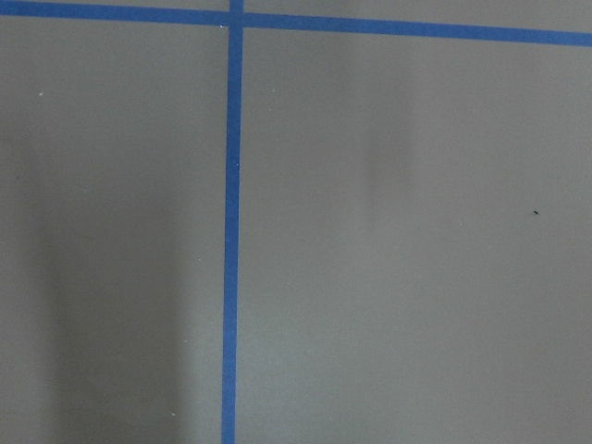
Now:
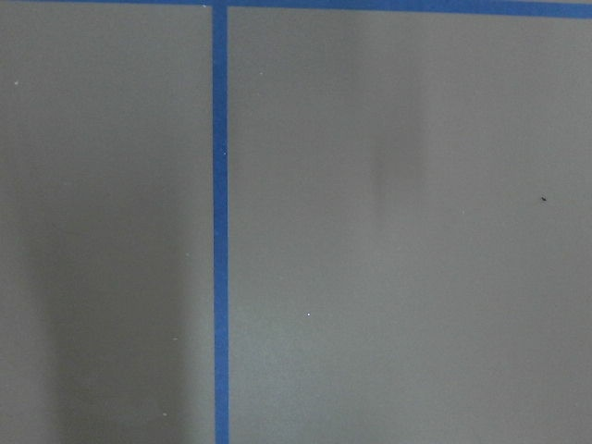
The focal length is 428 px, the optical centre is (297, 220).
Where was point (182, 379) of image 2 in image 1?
[191, 380]
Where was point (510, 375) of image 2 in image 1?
[504, 379]
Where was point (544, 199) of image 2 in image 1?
[536, 212]
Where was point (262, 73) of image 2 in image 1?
[273, 90]
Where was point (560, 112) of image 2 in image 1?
[550, 131]
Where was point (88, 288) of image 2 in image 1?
[103, 290]
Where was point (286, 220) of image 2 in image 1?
[293, 228]
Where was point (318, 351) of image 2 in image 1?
[322, 354]
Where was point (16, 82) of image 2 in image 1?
[40, 93]
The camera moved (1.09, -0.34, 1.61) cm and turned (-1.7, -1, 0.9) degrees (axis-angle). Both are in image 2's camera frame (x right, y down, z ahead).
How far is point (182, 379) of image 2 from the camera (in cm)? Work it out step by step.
In image 1: (191, 380)
Lens distortion: small
With the camera's turn undone = (191, 380) rotated by (1.7, 1, -0.9) degrees = (202, 367)
Parallax in x = 202 - 182 = 20 px
Pixels from centre = 202 - 297 = -95 px
Depth = (focal length * move right - pixels from centre * move ahead) / parallax = (428 * 1.09 - (-95) * 1.61) / 20 = (466.52 - (-152.95)) / 20 = 619.47 / 20 = 31.0 cm
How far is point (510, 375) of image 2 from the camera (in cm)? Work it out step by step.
In image 1: (504, 379)
Lens distortion: small
With the camera's turn undone = (504, 379) rotated by (1.7, 1, -0.9) degrees = (513, 363)
Parallax in y = 363 - 375 = -12 px
Pixels from centre = 363 - 220 = 143 px
Depth = (focal length * move down - pixels from centre * move ahead) / parallax = (428 * (-0.34) - 143 * 1.61) / (-12) = (-145.52 - 230.23) / (-12) = -375.75 / (-12) = 31.3 cm
